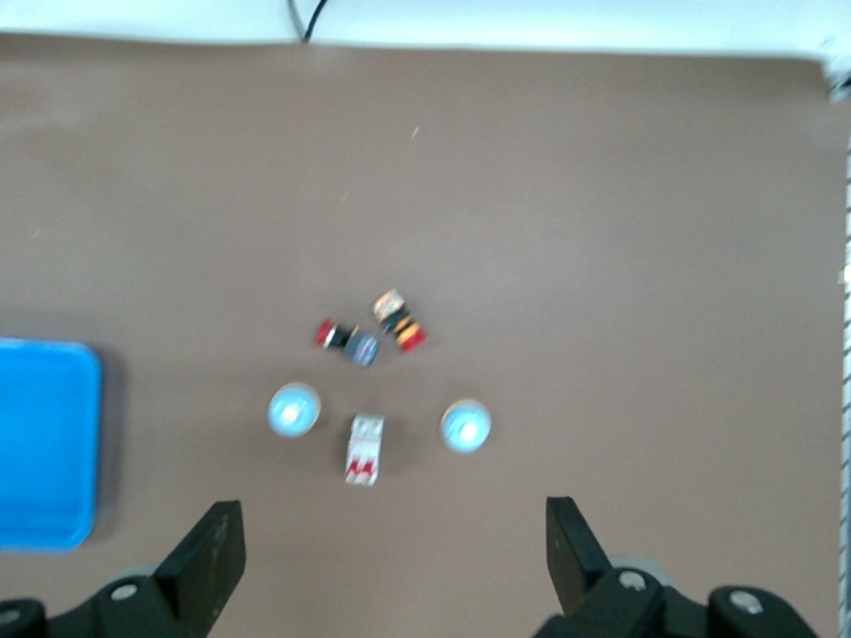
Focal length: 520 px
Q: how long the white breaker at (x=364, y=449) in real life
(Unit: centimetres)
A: Approx. 8.4cm.
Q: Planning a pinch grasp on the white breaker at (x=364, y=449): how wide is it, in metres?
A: Approx. 0.042m.
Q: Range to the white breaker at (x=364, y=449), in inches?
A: Approx. 24.7in.
